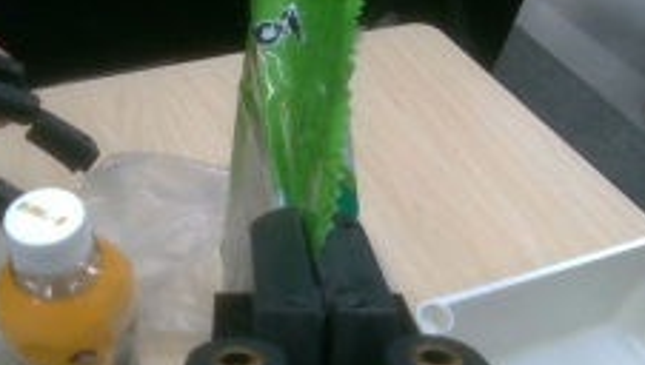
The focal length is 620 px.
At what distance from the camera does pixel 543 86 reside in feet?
5.948

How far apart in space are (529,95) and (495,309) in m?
1.527

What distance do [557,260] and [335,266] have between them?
16.23 inches

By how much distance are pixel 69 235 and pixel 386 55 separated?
47.7cm

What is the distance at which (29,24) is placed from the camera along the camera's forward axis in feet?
4.000

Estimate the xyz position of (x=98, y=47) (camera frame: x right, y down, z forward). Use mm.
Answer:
(-495, -299, 1335)

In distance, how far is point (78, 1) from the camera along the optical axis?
1.244 meters

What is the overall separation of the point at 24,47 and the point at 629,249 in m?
1.222

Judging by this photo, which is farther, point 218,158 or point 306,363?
point 218,158

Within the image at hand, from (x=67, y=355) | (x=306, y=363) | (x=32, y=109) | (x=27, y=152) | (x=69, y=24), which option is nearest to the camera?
(x=306, y=363)

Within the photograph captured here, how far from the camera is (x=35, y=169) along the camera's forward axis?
1.513 feet

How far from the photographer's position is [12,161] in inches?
18.29

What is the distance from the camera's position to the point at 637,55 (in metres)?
2.007

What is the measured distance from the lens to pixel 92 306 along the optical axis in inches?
9.11

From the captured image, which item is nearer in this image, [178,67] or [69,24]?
[178,67]

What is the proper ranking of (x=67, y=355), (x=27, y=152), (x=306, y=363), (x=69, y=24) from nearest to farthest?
(x=306, y=363), (x=67, y=355), (x=27, y=152), (x=69, y=24)

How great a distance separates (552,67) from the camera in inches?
74.97

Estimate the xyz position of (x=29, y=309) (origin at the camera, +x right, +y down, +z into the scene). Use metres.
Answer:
(-0.112, 0.049, 0.224)

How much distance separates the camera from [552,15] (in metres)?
2.132

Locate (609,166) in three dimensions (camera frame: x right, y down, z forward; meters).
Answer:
(0.681, -0.034, 1.588)

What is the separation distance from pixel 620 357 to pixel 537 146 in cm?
20.9

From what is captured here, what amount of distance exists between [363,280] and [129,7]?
4.440ft
